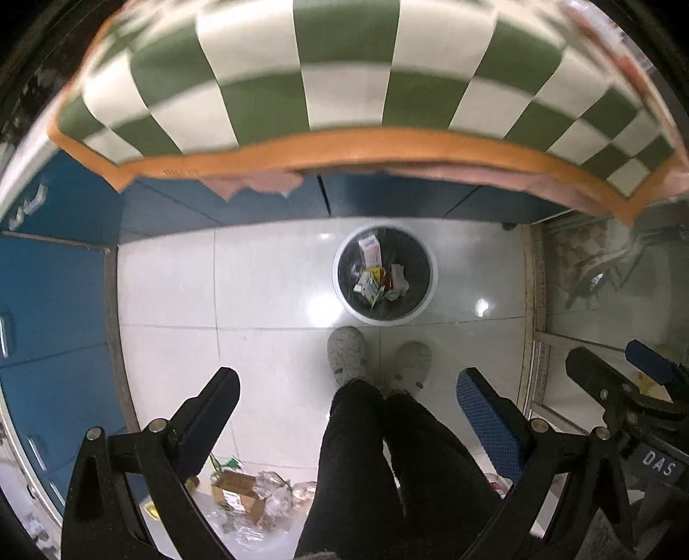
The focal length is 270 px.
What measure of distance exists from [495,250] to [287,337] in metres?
0.820

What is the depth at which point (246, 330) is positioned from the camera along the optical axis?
0.890 metres

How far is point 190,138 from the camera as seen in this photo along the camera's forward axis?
0.675 ft

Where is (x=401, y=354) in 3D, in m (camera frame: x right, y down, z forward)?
(0.183, 0.206, 0.850)

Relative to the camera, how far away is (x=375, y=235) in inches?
25.90

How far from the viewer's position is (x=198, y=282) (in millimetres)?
890

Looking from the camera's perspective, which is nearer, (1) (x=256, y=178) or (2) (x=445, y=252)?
(1) (x=256, y=178)

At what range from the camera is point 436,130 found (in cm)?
23.8

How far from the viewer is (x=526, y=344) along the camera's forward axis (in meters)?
0.871

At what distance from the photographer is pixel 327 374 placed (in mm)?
887

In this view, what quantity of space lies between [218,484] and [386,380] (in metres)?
0.873

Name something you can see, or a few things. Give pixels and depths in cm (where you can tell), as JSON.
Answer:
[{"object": "pale glossy floor tiles", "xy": [267, 297], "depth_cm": 88.5}, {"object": "long white-and-pink box", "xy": [371, 250], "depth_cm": 66.1}, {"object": "black liner", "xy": [385, 273]}, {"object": "brown cardboard box", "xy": [237, 495], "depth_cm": 78.9}]

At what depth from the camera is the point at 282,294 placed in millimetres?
883

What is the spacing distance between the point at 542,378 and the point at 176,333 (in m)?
1.511

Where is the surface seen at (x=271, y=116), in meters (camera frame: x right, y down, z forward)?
(-0.072, -0.168, 0.205)

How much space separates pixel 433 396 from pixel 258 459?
0.764 m

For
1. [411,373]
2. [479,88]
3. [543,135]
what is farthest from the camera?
[411,373]

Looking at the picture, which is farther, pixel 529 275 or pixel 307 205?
pixel 529 275
